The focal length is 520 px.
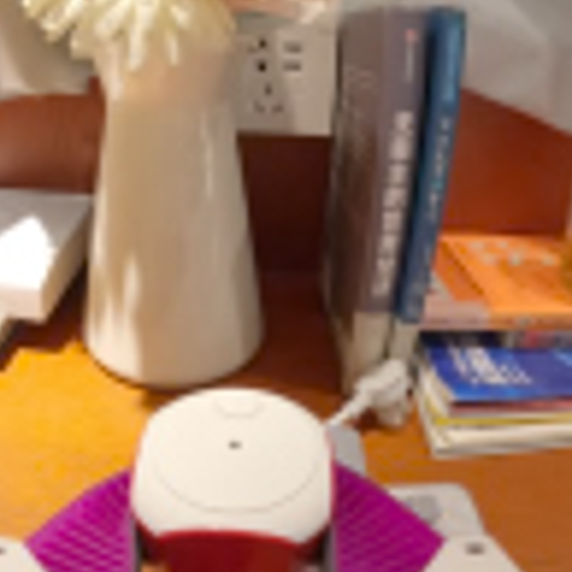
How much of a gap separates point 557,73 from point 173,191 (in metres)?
0.36

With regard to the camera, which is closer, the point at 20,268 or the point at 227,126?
the point at 227,126

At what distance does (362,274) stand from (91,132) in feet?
0.96

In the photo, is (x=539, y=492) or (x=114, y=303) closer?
(x=539, y=492)

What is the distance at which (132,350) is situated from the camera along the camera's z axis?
321 mm

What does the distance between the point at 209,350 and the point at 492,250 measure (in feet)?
0.88

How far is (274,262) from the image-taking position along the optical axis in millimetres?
490

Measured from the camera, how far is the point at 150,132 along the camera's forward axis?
280mm

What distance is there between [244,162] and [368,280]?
7.75 inches

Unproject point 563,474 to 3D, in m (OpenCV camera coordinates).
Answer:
(0.178, 0.119, 0.274)

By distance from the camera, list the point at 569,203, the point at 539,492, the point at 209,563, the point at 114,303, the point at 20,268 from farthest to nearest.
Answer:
the point at 569,203 → the point at 20,268 → the point at 114,303 → the point at 539,492 → the point at 209,563

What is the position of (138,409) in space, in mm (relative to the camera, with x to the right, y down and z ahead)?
(-92, 80, 314)

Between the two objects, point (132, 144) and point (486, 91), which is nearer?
point (132, 144)

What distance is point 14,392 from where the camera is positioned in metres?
0.31

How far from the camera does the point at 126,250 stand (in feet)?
1.00

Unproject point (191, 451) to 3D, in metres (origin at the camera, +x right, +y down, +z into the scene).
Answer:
(-0.022, 0.041, 0.120)

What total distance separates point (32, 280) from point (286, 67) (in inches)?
9.64

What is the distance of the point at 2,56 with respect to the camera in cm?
27.0

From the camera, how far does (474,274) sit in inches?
15.47

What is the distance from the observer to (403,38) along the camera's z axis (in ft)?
0.78

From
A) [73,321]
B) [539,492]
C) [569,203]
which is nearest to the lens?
[539,492]

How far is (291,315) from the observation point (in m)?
0.43
